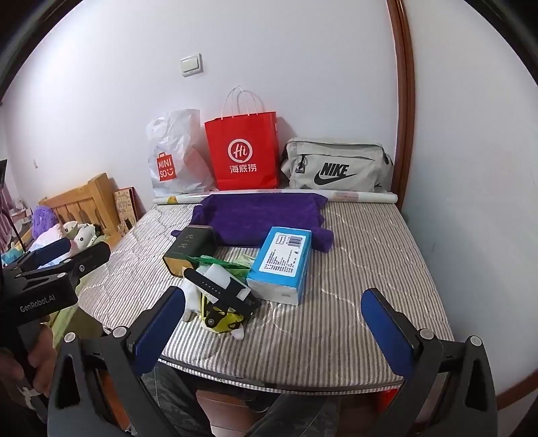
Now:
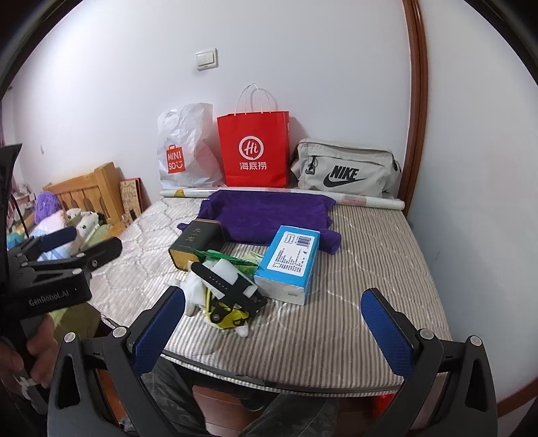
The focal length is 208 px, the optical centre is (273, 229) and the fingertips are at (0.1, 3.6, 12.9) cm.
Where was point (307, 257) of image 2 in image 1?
[298, 258]
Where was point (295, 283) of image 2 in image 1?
[287, 284]
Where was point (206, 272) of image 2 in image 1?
[200, 278]
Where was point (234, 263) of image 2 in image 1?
[226, 267]
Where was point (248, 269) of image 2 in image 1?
[240, 272]
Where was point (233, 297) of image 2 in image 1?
[227, 301]
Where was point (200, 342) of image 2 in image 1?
[198, 347]
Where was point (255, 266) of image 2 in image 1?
[247, 269]
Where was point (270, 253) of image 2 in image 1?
[261, 255]
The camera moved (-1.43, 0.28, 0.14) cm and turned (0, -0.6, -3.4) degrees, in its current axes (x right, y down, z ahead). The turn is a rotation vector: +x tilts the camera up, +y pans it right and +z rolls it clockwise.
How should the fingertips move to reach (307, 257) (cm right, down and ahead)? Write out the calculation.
In image 1: (298, 258)
Lens distortion: small
With the camera's turn undone = (298, 258) rotated by (0, 0.6, 3.4) degrees = (298, 260)
Shift in x = 298 - 307 = -9 px, too small to triangulate
Estimated depth ≈ 37.3 cm
Right of the camera ≈ 6.2 cm
Down from the camera ≈ 5.3 cm
From the fingertips = (right, down, depth) - fingertips = (6.2, 5.3, 37.3) - (0.1, 3.6, 12.9) = (6.1, 1.7, 24.4) cm
Is that point where the fingertips would close? no
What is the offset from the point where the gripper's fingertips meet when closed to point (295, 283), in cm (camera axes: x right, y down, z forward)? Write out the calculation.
In image 1: (287, 284)
Lens distortion: small
With the camera's turn undone = (287, 284) rotated by (0, 0.6, 3.4) degrees = (286, 285)
Shift in x = 286 - 295 = -9 px, too small to triangulate
Estimated depth ≈ 32.7 cm
Right of the camera ≈ 3.6 cm
Down from the camera ≈ 8.8 cm
From the fingertips = (right, down, depth) - fingertips = (3.6, 8.8, 32.7) - (0.1, 3.6, 12.9) = (3.5, 5.2, 19.8) cm
Is that point where the fingertips would close? no
